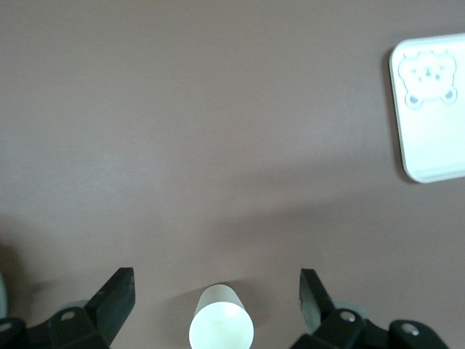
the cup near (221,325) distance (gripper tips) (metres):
0.199
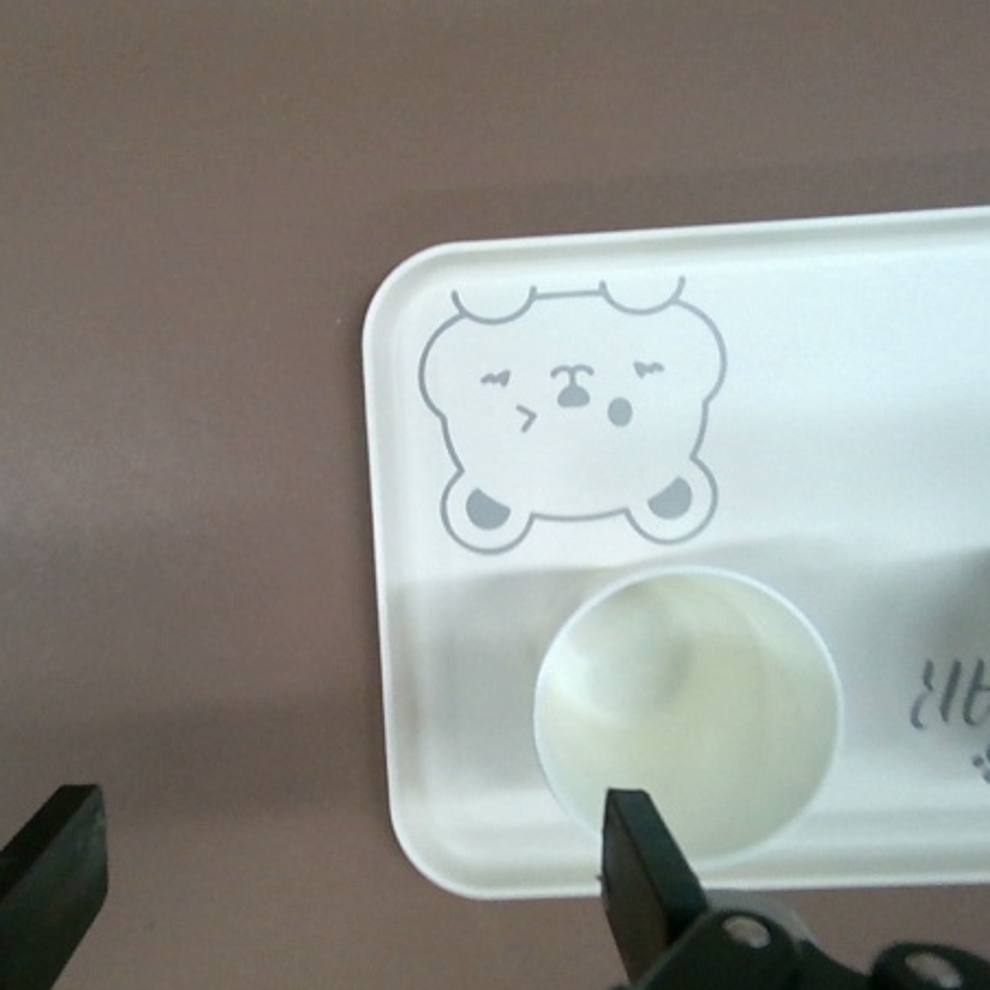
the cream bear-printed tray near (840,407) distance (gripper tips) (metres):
0.221
